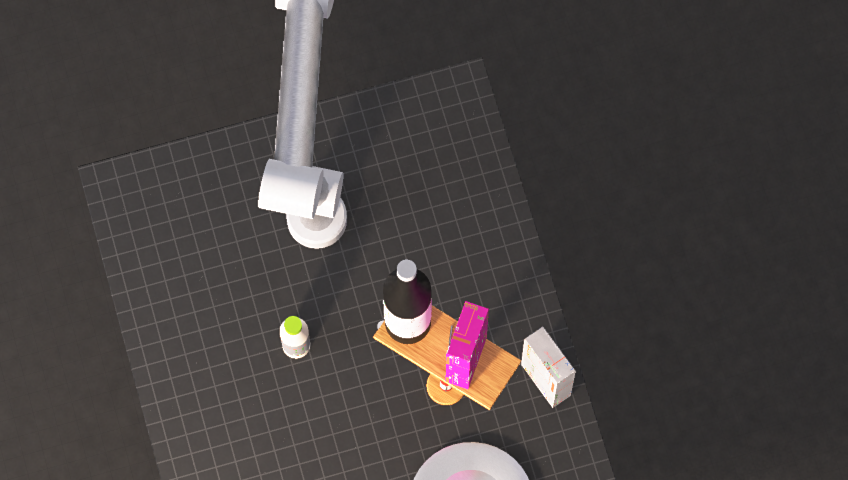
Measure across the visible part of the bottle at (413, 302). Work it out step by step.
Real span ≈ 7.2 cm
Edges: (384, 302), (430, 302)
Apparent span = 430 - 384 = 46 px
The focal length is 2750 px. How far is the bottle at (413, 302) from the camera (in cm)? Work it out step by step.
Depth = focal length × real span / apparent span = 2750 × 7.2 / 46 = 430.4 cm
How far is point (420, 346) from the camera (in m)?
4.496
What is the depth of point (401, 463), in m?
4.692
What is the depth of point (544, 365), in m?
4.568
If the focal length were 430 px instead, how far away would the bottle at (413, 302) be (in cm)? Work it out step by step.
Depth = focal length × real span / apparent span = 430 × 7.2 / 46 = 67.3 cm
